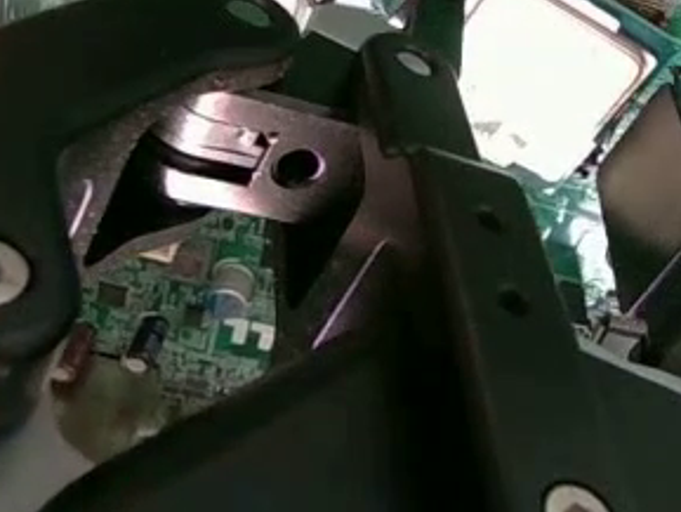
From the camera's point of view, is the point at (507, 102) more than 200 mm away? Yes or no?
No.
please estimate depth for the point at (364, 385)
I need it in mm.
76 mm.
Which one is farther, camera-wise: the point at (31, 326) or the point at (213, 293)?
The point at (213, 293).
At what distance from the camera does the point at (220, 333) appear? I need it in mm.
207 mm.
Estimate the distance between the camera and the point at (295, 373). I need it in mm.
77 mm.
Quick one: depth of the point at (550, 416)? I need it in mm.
71 mm.
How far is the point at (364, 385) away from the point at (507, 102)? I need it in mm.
87 mm.
